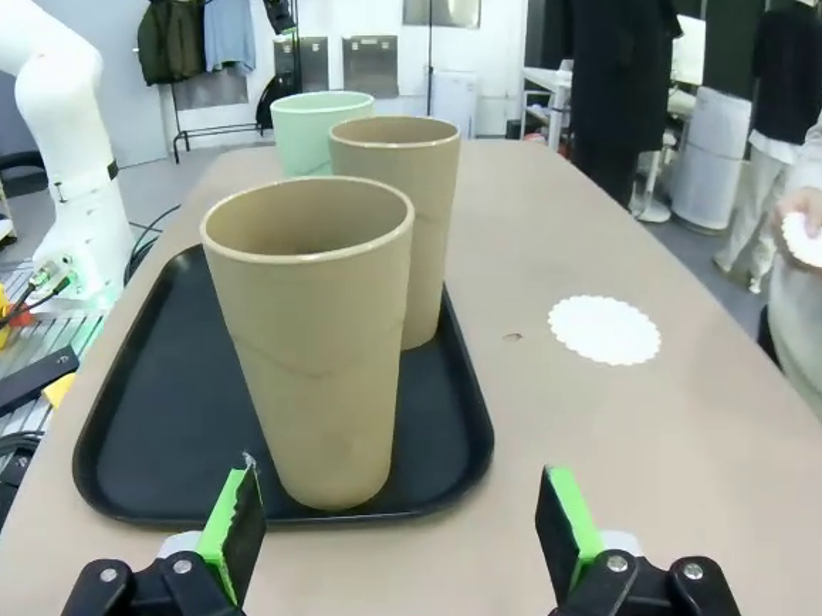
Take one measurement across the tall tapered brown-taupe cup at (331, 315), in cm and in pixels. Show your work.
True size ≈ 16.4 cm
Endpoints: (295, 180), (378, 488)
Size in pixels = sqrt((378 - 295)^2 + (488 - 180)^2) = 319 px
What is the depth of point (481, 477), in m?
0.27
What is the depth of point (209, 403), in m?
0.34
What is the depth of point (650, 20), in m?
1.55
